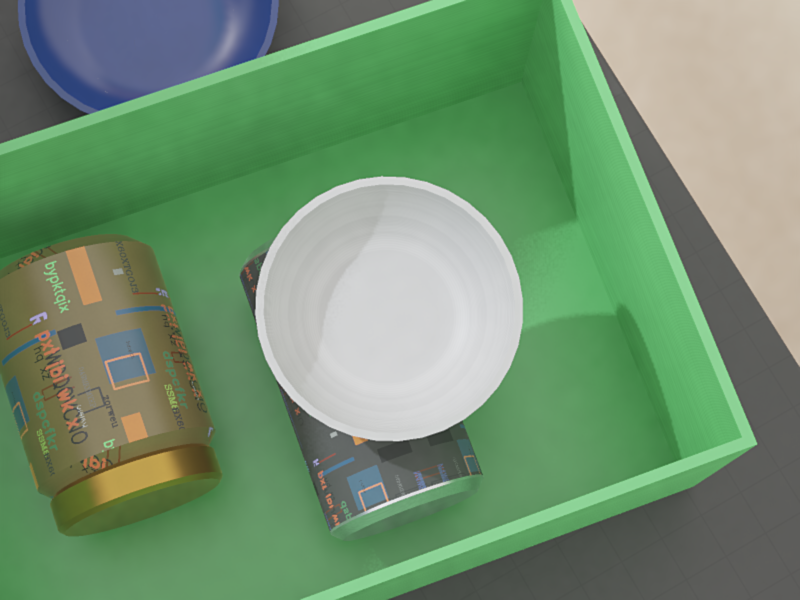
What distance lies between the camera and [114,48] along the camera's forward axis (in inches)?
29.93

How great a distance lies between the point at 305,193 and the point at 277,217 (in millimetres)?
17

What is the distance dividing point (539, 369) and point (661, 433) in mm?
59

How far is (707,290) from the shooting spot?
2.442 ft

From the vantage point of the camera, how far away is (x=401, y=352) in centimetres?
66.0

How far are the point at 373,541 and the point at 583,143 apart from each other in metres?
0.19

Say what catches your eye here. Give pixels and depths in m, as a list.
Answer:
- jar (103,384): 0.650 m

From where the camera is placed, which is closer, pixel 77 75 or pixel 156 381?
pixel 156 381

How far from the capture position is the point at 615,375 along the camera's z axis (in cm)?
73.1

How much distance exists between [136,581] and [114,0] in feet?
0.86

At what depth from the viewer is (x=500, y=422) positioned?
725mm

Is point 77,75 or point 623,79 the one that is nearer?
point 77,75

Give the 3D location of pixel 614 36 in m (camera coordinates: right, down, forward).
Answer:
(0.146, -0.179, 1.146)

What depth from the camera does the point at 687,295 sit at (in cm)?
61.9

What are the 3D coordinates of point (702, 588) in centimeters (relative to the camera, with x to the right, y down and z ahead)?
(12.8, 12.2, 71.4)

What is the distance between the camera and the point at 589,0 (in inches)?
45.52

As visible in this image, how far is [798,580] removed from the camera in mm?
715

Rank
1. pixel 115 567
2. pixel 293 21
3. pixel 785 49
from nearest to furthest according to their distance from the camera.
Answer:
pixel 115 567
pixel 293 21
pixel 785 49
